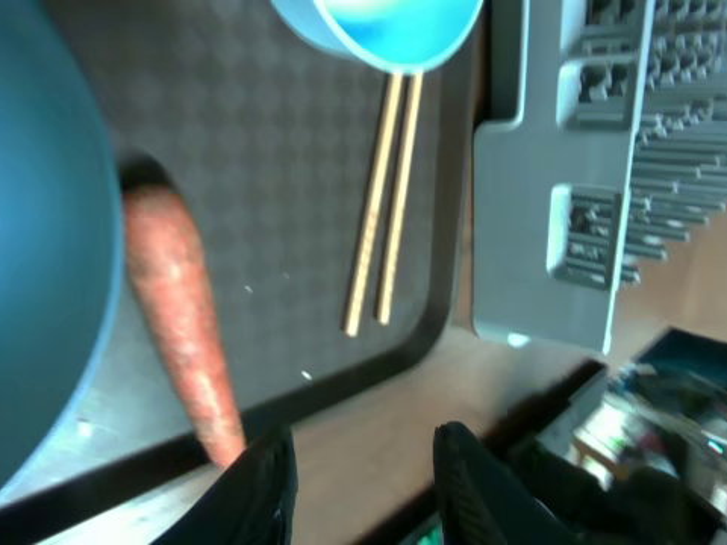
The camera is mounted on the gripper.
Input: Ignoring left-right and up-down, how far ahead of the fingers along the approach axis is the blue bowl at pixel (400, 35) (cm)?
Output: 18.2 cm
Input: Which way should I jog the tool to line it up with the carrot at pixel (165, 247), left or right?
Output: left
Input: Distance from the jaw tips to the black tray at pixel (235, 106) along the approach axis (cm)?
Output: 14.8 cm
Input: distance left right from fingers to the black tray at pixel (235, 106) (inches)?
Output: 2.2 in left
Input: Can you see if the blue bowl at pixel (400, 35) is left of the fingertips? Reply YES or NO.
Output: NO
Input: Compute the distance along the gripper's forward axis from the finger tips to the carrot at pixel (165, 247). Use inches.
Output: 3.7 in
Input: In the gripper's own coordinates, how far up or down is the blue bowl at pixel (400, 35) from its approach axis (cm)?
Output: 7.1 cm up
